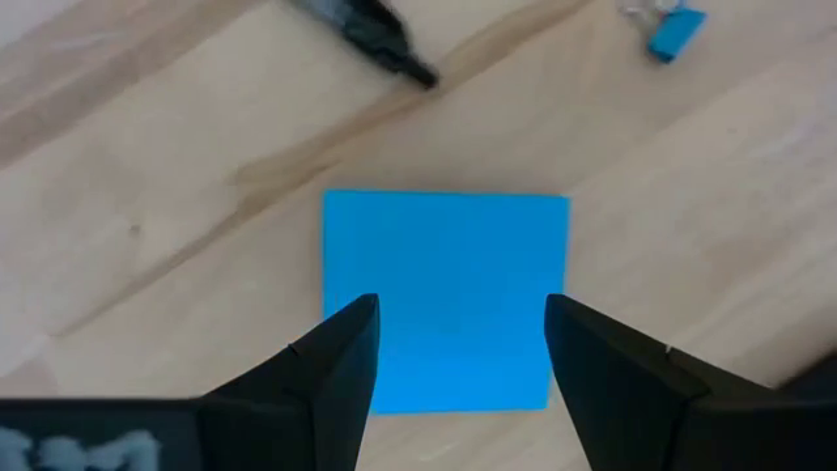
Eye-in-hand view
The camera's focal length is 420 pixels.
How far forward must the end effector still travel before its fingertips draw even with the small blue clip at column 674, row 32 (inches)? Number only.
1.8
Relative to the gripper, how far over to the left or right is the small blue clip at column 674, row 32 (inches)? Number only. Positive means right.
2.6
